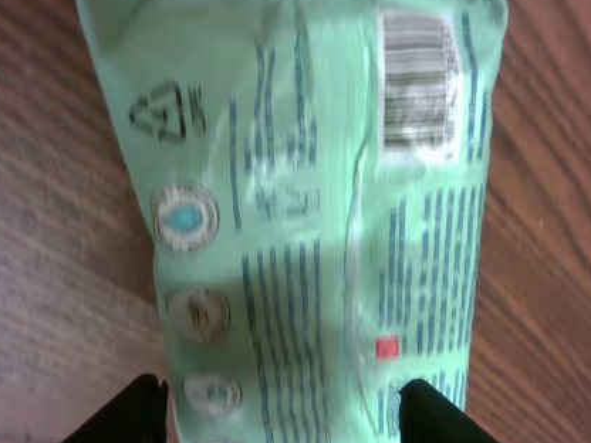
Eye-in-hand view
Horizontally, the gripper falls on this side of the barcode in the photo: left
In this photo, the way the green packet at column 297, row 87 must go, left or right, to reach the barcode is right.
